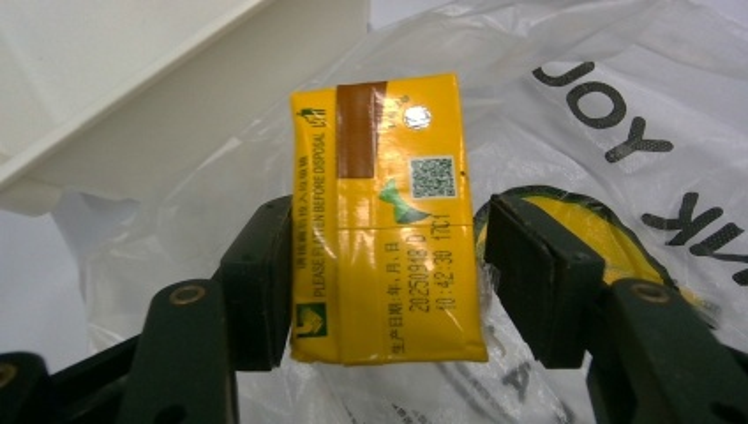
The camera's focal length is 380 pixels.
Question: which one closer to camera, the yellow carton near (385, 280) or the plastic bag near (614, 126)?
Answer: yellow carton

